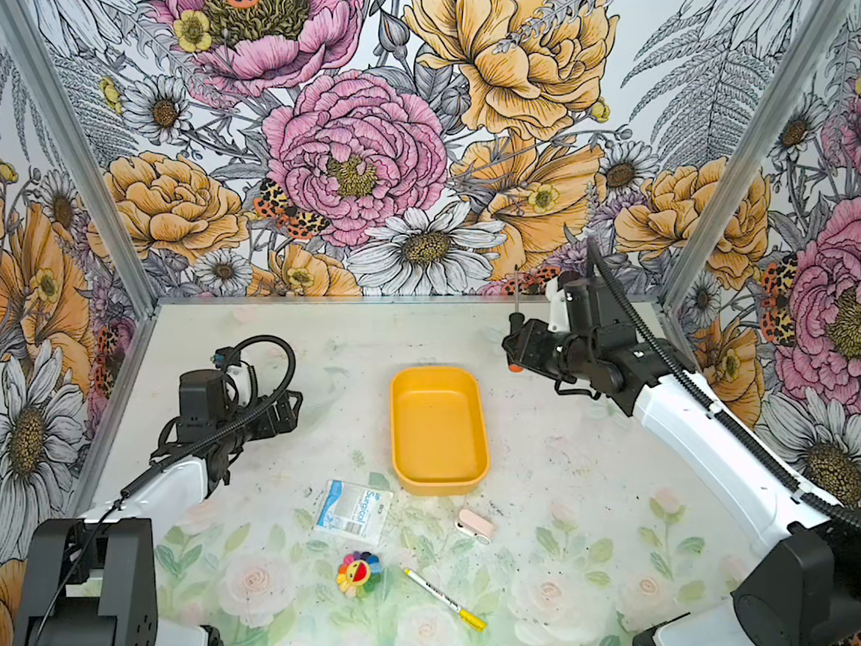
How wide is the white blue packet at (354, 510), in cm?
10.9
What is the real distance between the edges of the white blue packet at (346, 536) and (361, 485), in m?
0.087
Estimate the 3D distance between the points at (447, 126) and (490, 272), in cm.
35.5
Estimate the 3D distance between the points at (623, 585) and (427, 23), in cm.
91.9
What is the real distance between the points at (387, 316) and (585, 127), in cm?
53.4
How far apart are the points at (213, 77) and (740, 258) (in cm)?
100.4
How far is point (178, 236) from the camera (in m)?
1.152
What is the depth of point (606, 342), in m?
0.626
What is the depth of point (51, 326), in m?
0.934
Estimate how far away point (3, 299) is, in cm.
81.0
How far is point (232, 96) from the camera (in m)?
0.926
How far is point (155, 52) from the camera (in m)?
0.878
